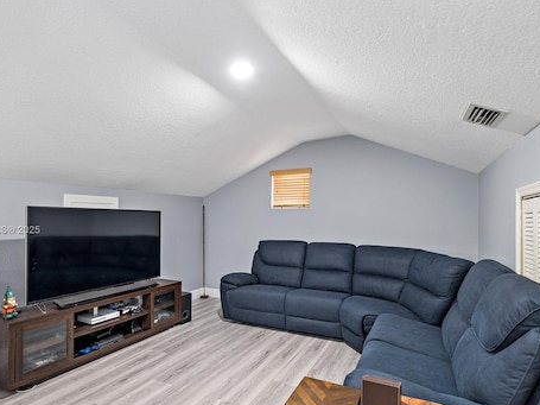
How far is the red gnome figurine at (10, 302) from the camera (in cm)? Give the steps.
Opposite edges: (8, 286), (8, 319)
True size: about 27.4 cm
Apparent size = 319 - 286 = 33 px
Focal length: about 310 px
Depth = focal length * true size / apparent size = 310 * 27.4 / 33 = 257.4 cm
